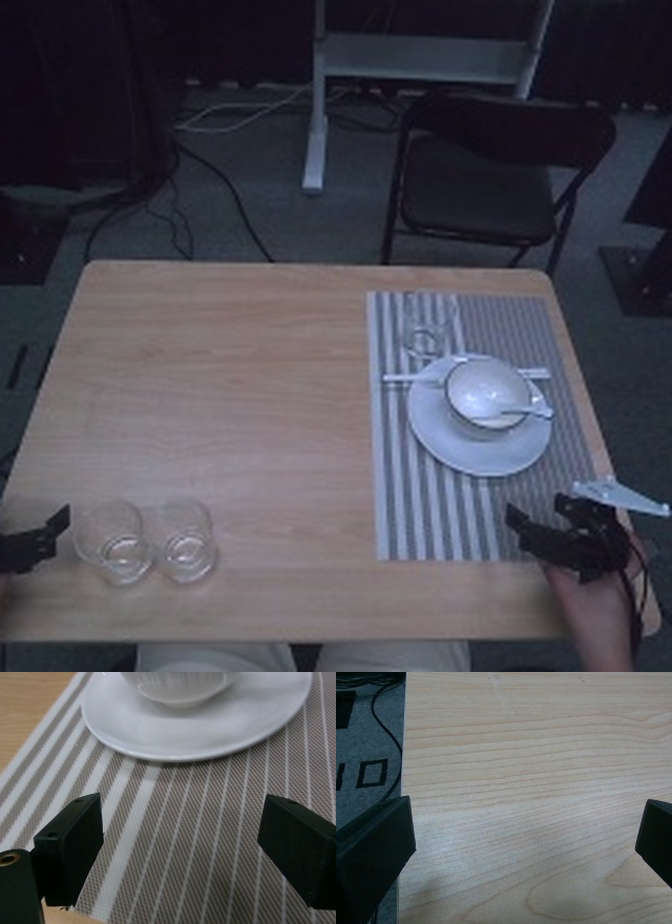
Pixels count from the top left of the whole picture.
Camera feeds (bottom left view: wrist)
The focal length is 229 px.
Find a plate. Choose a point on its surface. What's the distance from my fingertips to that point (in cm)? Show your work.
Where the fingertips would meet: pixel (176, 811), depth ≈ 11.2 cm
Plate: pixel (198, 724), depth ≈ 19.5 cm
Forward = object depth - fingertip depth = 19.5 - 11.2 = 8.3 cm
Right of the fingertips ≈ 2.6 cm
Down from the fingertips ≈ -7.0 cm
Distance = √(forward² + right² + down²) = √(8.3² + 2.6² + (-7.0)²) = 11.2 cm
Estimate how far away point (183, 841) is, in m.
0.145
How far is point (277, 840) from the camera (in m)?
0.088
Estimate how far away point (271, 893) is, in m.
0.121
